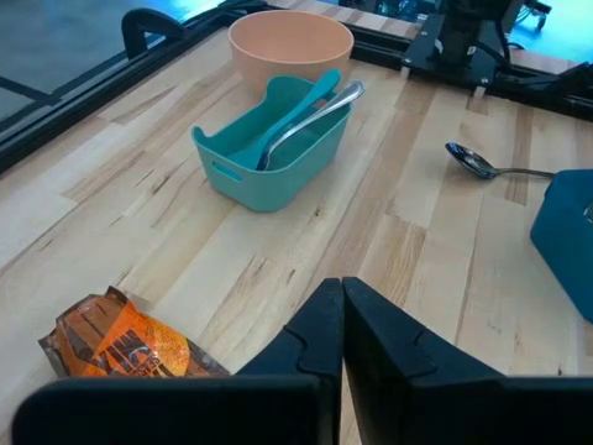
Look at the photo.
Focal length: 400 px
> Can you tell how far the surface at (113, 214) is from the camera, in cm? Leave out the unit.
37.3
> Find the distance between the surface at (279, 84) and the camera. In cm, please. Leave out the unit.
44.0
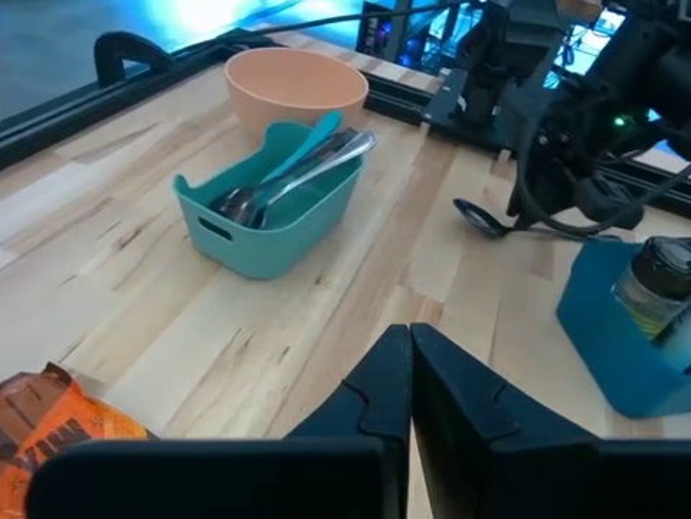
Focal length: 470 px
> Can you tell how far the surface at (160, 214) is from the camera, in cm? Leave out the unit.
41.7
> Find the distance between the surface at (471, 130) and the camera. In cm, please. Leave out the unit.
58.1
